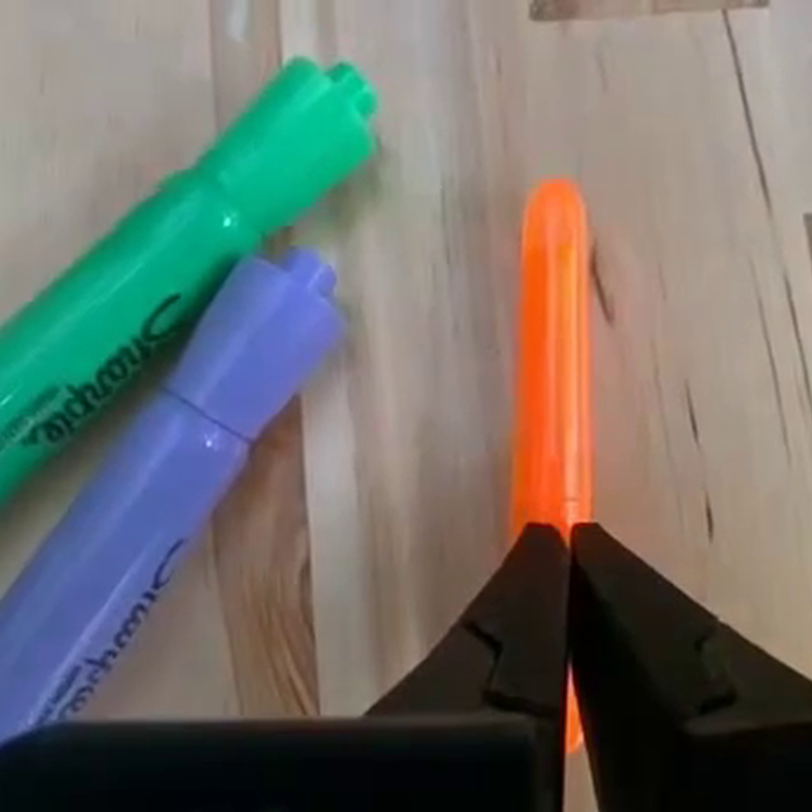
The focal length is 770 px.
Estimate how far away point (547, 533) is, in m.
0.101
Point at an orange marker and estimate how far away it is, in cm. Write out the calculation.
Pixel: (556, 434)
Edge pixels: (551, 182), (551, 523)
Size in pixels = 523 - 182 = 341 px
Actual size ~ 4.8 cm
Depth = focal length * actual size / size in pixels = 770 * 4.8 / 341 = 10.8 cm
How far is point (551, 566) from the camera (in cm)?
9.1
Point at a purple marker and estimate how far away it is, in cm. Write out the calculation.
Pixel: (48, 646)
Edge pixels: (50, 534), (150, 606)
Size in pixels = sqrt((150 - 50)**2 + (606 - 534)**2) = 123 px
Actual size ~ 1.4 cm
Depth = focal length * actual size / size in pixels = 770 * 1.4 / 123 = 8.8 cm
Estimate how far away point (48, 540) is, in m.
0.089
